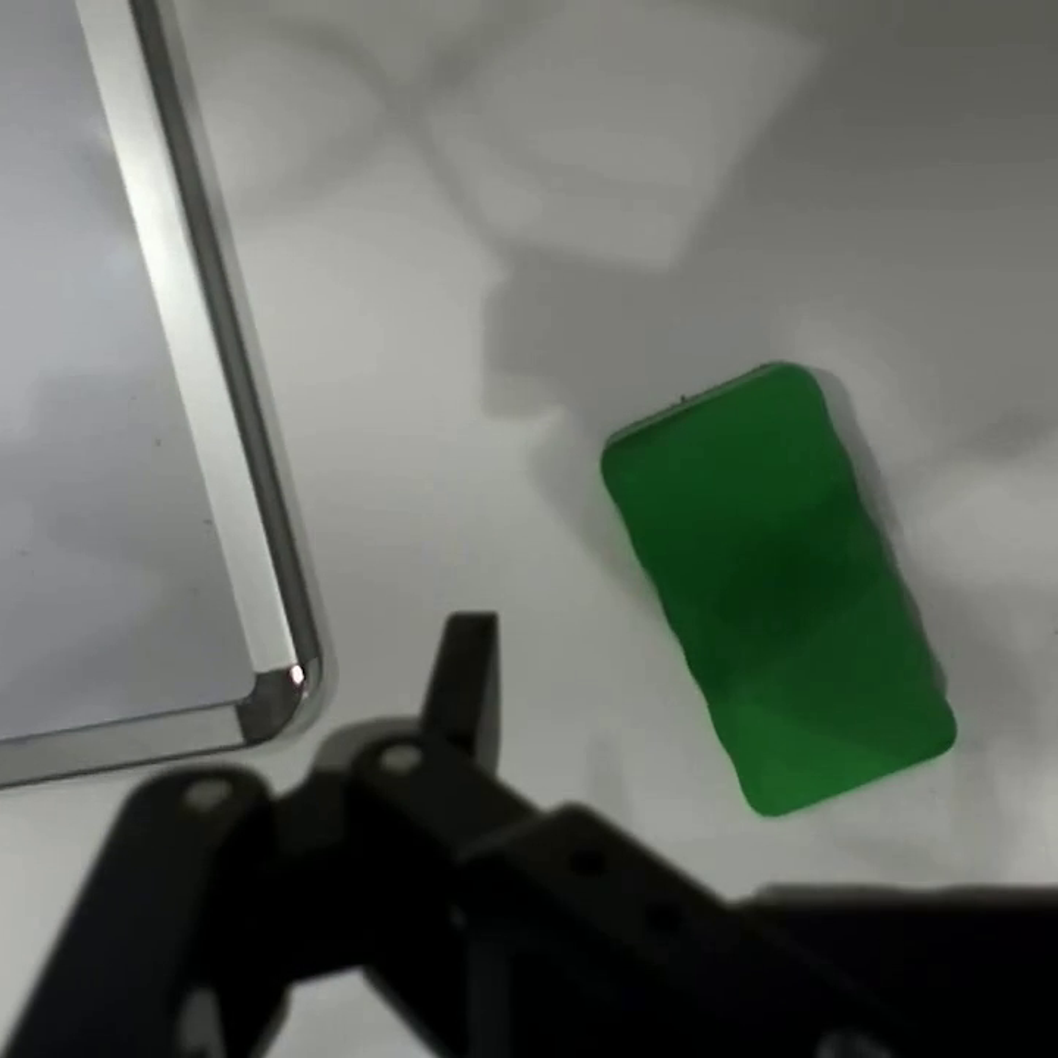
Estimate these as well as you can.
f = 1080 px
Set the gripper width for the green duster: how wide is it? Tell me briefly.
5.6 cm, roughly.
depth of the green duster
Tell me briefly.
Estimated at 25.9 cm.
how long is the green duster actually, not in the image
Tell me briefly.
Somewhere around 10.6 cm.
